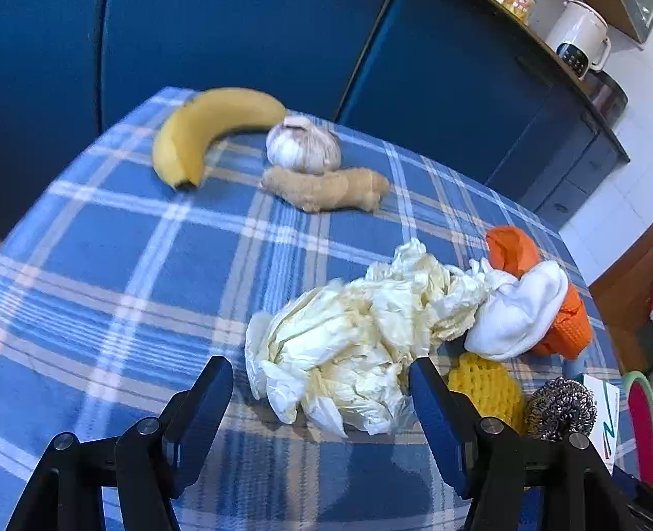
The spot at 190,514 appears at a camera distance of 8 cm.
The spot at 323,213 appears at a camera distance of 21 cm.
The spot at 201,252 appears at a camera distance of 16 cm.
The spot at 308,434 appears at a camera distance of 12 cm.
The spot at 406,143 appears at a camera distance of 57 cm.
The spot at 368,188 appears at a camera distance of 21 cm.
